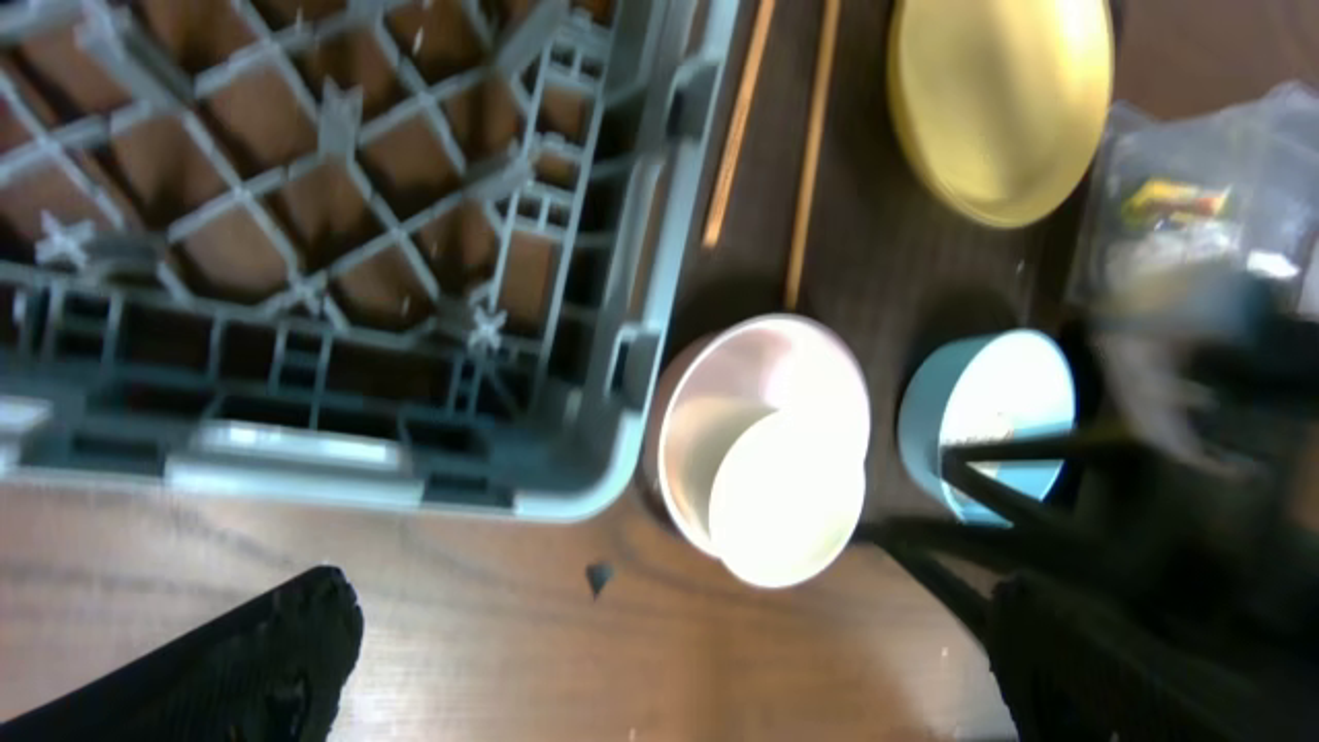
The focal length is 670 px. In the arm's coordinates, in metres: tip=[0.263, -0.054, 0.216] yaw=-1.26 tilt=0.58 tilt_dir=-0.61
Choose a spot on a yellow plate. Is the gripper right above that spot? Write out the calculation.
Yellow plate: at (1000, 62)
Spot straight below the gripper: (429, 394)
Gap right in the image ≈ 0.336 m
Gap up in the image ≈ 0.185 m
Image right, in the arm's axes = (cos(yaw), sin(yaw)) = (cos(-1.26), sin(-1.26)) = (0.306, -0.952)
Image up, in the arm's axes = (-sin(yaw), cos(yaw)) = (0.952, 0.306)
Move = gap right × image right + gap up × image up = 0.336 × (0.306, -0.952) + 0.185 × (0.952, 0.306) = (0.279, -0.263) m
Target = tip + move = (0.263, -0.054) + (0.279, -0.263) = (0.542, -0.317) m
Distance to move = √(0.279² + (-0.263)²) = 0.383 m
Lined up (within 0.02 m)? 0.383 ≥ 0.02, so no
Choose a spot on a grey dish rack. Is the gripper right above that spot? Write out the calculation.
Grey dish rack: at (254, 392)
Spot straight below the gripper: (429, 394)
Gap right in the image ≈ -0.065 m
Gap up in the image ≈ 0.005 m
Image right, in the arm's axes = (cos(yaw), sin(yaw)) = (cos(-1.26), sin(-1.26)) = (0.306, -0.952)
Image up, in the arm's axes = (-sin(yaw), cos(yaw)) = (0.952, 0.306)
Move = gap right × image right + gap up × image up = -0.065 × (0.306, -0.952) + 0.005 × (0.952, 0.306) = (-0.015, 0.063) m
Target = tip + move = (0.263, -0.054) + (-0.015, 0.063) = (0.248, 0.009) m
Distance to move = √((-0.015)² + 0.063²) = 0.065 m
Lined up (within 0.02 m)? 0.065 ≥ 0.02, so no
